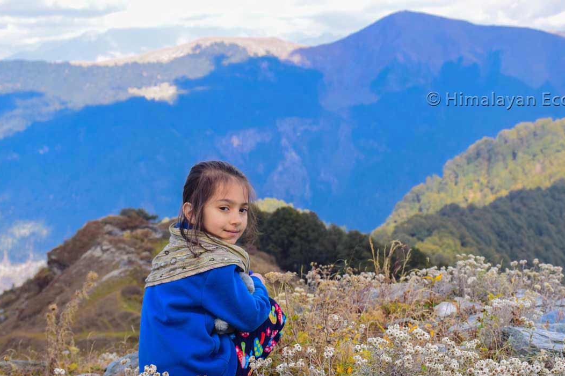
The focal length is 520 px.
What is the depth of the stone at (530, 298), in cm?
598.0
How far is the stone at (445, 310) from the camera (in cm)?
555.1
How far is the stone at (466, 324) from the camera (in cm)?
487.5
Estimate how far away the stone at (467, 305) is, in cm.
560.2
